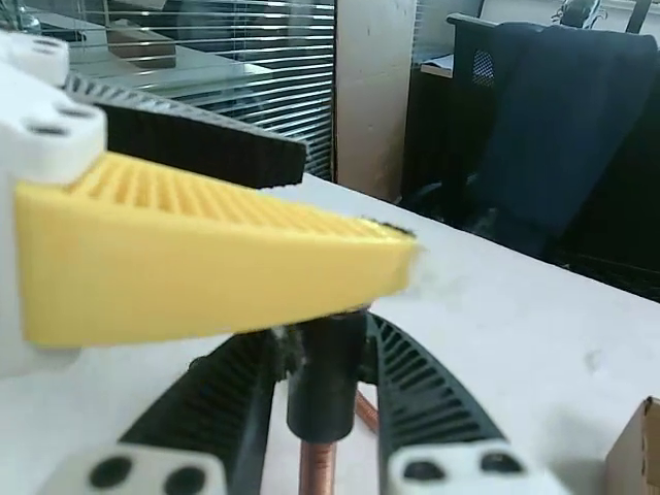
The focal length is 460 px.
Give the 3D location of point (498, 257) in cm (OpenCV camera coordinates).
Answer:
(15.7, 1.0, 46.1)

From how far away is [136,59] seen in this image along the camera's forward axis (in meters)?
0.848

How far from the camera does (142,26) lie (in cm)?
84.1

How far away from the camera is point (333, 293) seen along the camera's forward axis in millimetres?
82

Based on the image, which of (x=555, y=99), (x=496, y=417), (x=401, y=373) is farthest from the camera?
(x=555, y=99)

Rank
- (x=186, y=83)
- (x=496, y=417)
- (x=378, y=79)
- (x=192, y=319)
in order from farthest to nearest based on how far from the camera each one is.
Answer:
1. (x=378, y=79)
2. (x=186, y=83)
3. (x=496, y=417)
4. (x=192, y=319)

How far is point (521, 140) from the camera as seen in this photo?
0.476 m

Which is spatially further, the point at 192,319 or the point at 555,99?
the point at 555,99

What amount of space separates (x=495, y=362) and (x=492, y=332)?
0.112ft

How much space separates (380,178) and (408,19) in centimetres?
51.3

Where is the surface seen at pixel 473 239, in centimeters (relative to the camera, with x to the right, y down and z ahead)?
(14.1, -0.8, 48.7)

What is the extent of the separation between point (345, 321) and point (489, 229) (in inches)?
17.08

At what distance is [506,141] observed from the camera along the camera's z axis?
1.592ft

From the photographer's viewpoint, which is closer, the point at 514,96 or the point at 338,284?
the point at 338,284

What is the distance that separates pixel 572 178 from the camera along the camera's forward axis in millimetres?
465

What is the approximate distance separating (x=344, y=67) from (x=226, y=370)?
1.234 m

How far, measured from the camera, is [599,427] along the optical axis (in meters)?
0.287

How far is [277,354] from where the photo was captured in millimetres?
115

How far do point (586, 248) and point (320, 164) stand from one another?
82.8cm

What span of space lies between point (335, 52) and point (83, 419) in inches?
44.26

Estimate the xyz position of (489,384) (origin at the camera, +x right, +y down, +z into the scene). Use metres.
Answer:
(0.099, 0.090, 0.307)

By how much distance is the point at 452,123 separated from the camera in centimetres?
61.6

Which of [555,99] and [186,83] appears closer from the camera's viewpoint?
[555,99]
